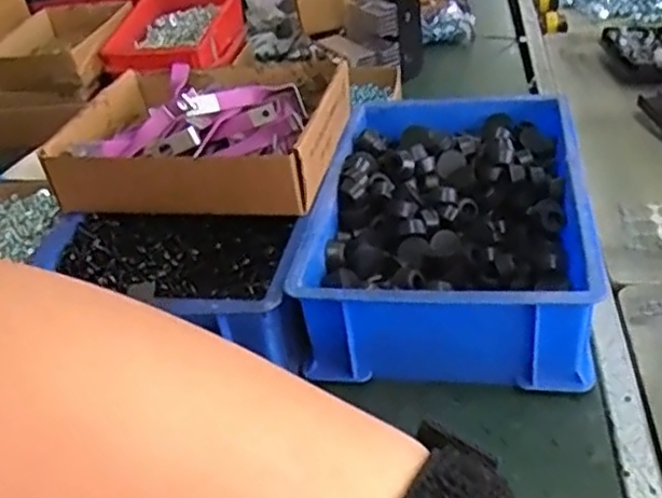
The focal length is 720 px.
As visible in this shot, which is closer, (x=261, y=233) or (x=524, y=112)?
(x=261, y=233)

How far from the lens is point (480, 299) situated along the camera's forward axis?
0.439 metres

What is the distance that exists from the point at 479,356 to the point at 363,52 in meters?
0.601

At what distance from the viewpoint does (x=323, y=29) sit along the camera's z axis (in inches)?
41.67

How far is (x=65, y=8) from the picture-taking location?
100.8 cm

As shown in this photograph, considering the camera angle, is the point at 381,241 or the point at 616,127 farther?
the point at 616,127

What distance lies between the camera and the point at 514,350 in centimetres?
46.0

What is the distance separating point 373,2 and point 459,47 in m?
0.178

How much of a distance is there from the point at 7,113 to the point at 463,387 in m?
0.716

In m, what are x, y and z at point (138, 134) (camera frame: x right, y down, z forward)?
(-0.164, -0.098, 0.610)

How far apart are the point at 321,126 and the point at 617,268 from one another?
0.879 feet

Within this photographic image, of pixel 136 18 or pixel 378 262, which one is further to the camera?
pixel 136 18

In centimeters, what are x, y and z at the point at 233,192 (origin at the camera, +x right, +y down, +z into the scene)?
(-7.5, -4.3, 54.9)

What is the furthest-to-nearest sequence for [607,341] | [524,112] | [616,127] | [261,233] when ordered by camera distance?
1. [616,127]
2. [524,112]
3. [261,233]
4. [607,341]

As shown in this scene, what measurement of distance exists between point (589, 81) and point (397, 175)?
1.509ft

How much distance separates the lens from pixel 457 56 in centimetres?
107.8

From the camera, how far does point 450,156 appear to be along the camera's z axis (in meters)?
0.606

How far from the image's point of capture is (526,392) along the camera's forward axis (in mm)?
483

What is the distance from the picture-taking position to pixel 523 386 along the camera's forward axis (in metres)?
0.474

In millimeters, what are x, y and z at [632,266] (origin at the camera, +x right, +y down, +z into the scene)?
(247, 15, 587)

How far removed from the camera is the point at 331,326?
0.469 m

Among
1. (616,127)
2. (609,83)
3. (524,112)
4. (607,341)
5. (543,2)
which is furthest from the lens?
(543,2)

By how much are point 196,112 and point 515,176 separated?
0.271 metres
